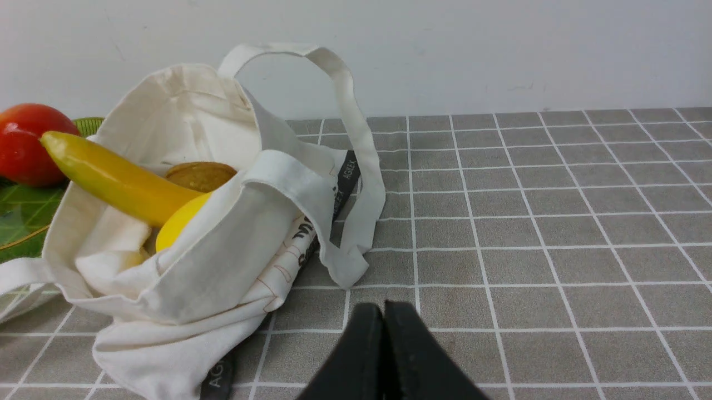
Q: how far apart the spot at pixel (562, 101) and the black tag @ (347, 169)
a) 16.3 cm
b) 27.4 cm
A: b
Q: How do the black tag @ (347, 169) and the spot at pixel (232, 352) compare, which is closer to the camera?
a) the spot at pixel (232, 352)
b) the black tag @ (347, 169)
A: a
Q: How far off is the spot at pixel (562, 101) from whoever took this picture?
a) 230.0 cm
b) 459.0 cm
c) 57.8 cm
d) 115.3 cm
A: c
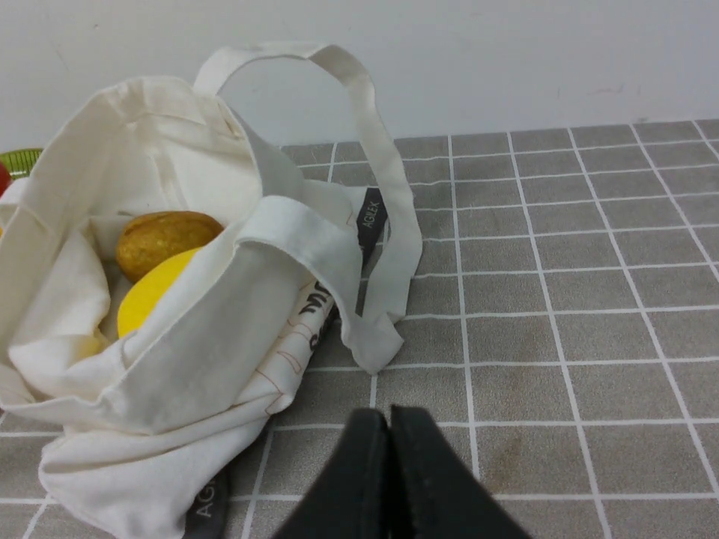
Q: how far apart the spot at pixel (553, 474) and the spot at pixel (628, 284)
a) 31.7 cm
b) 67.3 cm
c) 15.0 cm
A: c
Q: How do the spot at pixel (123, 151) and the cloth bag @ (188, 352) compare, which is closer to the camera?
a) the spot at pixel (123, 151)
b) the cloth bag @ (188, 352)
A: b
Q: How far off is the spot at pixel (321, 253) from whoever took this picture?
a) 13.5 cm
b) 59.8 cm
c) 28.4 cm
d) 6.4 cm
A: c
